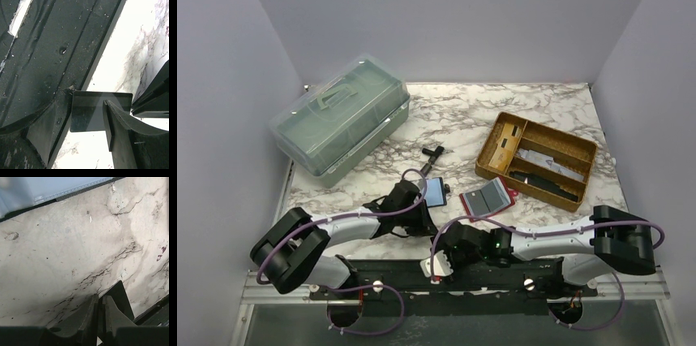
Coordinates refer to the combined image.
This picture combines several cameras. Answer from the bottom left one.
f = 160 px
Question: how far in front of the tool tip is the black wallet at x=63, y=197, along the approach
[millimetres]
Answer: 11

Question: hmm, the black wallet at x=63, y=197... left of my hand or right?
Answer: left

